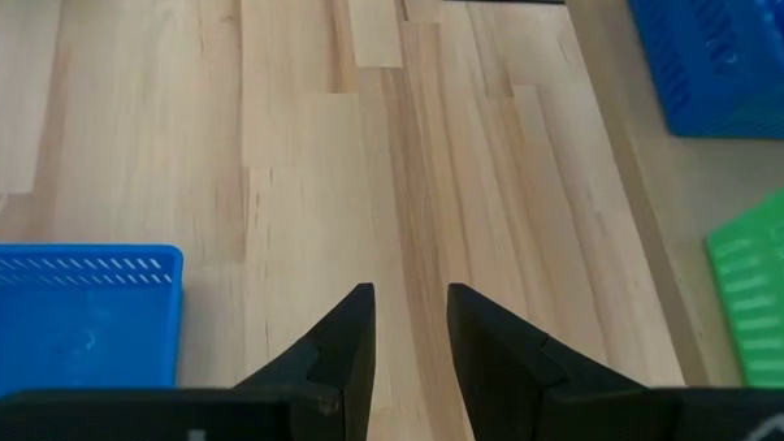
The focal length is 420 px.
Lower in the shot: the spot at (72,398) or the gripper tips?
The spot at (72,398) is lower in the shot.

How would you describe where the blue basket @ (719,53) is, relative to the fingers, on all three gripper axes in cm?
Looks like 11.7 cm to the right, 6.1 cm up and 7.4 cm forward.

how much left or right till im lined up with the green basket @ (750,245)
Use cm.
Looks like 12.2 cm to the right.

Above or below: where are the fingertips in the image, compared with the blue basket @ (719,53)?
In the image, the fingertips are below the blue basket @ (719,53).

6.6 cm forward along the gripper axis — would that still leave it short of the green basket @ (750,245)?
no

